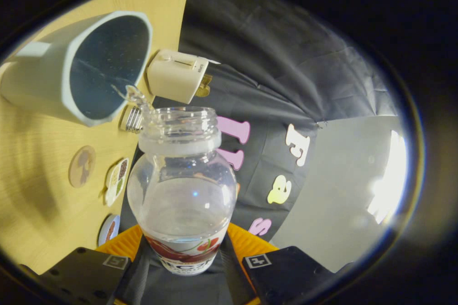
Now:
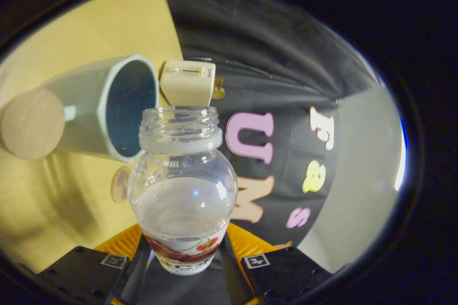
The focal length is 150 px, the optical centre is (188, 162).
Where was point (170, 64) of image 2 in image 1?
[164, 52]
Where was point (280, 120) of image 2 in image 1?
[257, 130]
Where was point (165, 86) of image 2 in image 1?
[152, 73]
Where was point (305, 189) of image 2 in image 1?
[270, 201]
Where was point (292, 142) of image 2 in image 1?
[264, 153]
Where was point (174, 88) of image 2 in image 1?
[159, 76]
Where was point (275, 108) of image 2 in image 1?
[254, 118]
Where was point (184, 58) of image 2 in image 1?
[179, 51]
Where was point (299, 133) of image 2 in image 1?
[273, 146]
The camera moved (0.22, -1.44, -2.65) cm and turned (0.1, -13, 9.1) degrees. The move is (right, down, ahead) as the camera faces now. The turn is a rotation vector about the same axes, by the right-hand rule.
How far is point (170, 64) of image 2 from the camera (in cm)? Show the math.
Match in image 1: (164, 52)
Lens distortion: too large to triangulate
Depth ≈ 35.3 cm
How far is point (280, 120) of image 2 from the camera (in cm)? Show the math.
Match in image 1: (257, 130)
Lens distortion: too large to triangulate
Depth ≈ 78.1 cm
